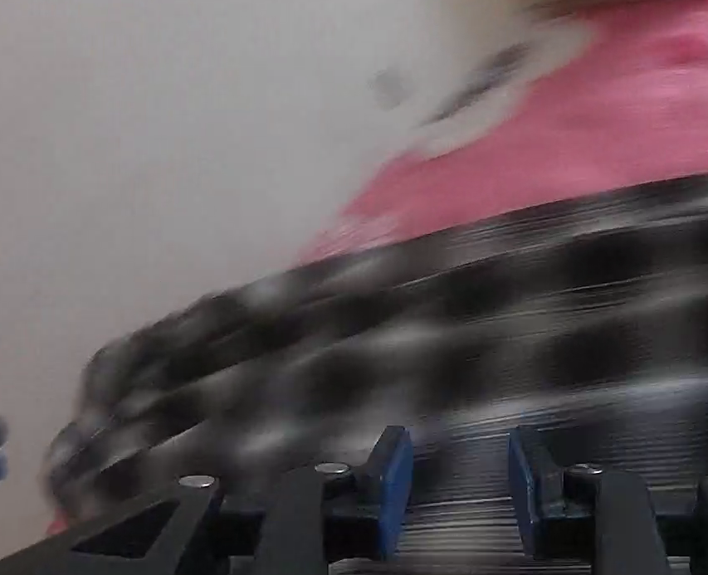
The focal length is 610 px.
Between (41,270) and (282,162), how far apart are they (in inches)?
20.03

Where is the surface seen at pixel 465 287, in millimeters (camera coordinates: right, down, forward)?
(51, 0, 281)

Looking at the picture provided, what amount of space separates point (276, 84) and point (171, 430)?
951mm

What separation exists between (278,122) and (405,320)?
0.97 meters

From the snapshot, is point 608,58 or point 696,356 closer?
point 696,356

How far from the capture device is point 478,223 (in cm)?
30.1

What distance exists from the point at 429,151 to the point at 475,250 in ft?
0.65

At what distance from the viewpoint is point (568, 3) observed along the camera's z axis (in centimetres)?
52.2

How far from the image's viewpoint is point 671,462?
160mm

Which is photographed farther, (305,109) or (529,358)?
(305,109)

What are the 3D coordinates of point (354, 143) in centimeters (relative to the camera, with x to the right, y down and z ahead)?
(-0.5, -30.0, 128.2)

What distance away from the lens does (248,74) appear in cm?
113.1

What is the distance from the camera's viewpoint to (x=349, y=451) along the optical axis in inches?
9.90

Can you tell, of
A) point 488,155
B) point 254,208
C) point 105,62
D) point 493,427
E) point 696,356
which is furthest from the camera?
point 254,208

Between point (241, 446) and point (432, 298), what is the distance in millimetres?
117

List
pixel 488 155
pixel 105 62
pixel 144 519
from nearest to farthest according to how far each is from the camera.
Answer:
pixel 144 519 → pixel 488 155 → pixel 105 62

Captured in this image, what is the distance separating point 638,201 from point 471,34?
4.149 ft

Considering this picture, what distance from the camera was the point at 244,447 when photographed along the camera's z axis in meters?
0.29

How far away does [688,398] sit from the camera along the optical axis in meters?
0.17

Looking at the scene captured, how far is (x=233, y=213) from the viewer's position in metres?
1.17

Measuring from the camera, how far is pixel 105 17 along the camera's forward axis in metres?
0.96

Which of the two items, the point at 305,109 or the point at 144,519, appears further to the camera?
the point at 305,109

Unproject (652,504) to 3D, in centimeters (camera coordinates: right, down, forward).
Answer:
(4.3, 3.2, 7.9)
